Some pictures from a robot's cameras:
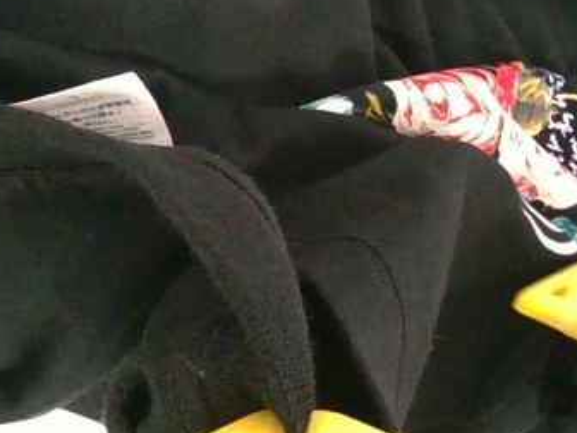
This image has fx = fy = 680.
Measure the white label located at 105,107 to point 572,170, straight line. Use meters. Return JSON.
{"estimate_m": 0.266}
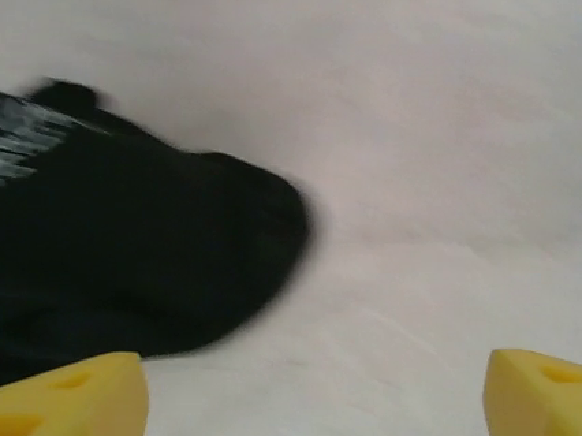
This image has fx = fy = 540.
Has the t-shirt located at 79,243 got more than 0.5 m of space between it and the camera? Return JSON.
{"estimate": false}
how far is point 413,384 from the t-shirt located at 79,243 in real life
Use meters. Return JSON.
{"estimate_m": 0.181}
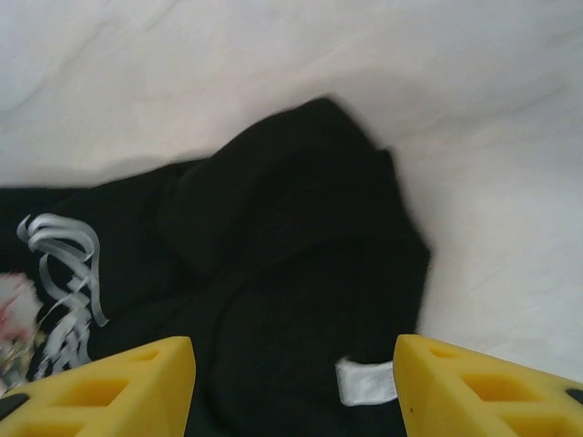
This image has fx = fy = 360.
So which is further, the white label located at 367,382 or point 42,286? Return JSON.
{"estimate": "point 42,286"}
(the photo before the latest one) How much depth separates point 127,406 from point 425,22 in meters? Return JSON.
{"estimate_m": 0.268}
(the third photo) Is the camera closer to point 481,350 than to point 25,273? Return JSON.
{"estimate": true}
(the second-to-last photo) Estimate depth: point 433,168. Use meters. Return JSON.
{"estimate_m": 0.322}
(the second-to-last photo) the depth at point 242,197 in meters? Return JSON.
{"estimate_m": 0.329}
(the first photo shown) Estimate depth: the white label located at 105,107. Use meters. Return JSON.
{"estimate_m": 0.187}
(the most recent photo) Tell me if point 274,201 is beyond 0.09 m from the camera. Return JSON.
{"estimate": true}
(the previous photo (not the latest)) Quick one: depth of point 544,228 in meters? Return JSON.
{"estimate_m": 0.287}
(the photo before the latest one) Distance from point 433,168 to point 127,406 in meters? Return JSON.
{"estimate_m": 0.265}
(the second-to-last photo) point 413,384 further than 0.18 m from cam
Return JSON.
{"estimate": true}
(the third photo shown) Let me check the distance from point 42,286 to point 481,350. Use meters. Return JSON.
{"estimate_m": 0.275}
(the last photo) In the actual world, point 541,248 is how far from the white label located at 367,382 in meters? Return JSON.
{"estimate_m": 0.102}
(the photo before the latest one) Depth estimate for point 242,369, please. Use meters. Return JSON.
{"estimate_m": 0.326}
